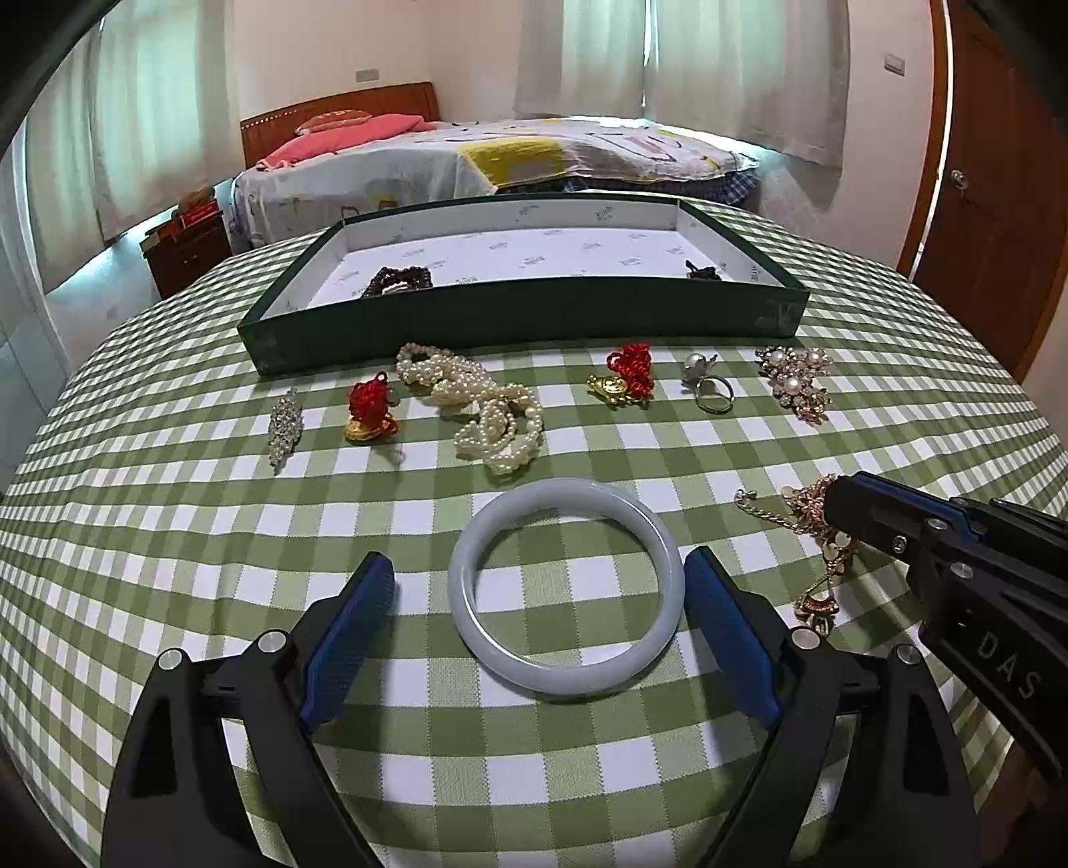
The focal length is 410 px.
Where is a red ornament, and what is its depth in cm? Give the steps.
Position in the image: (632, 362)
Endpoints: (626, 345), (635, 400)
Span in the image = sqrt((635 - 626)^2 + (400 - 345)^2) = 56 px
Real span ≈ 2.5 cm
Depth = focal length * real span / span in the image = 410 * 2.5 / 56 = 18.3 cm
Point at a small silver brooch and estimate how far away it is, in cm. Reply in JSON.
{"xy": [287, 417], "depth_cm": 16.8}
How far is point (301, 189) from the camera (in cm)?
87.4
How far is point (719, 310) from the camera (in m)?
0.202
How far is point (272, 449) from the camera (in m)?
0.154
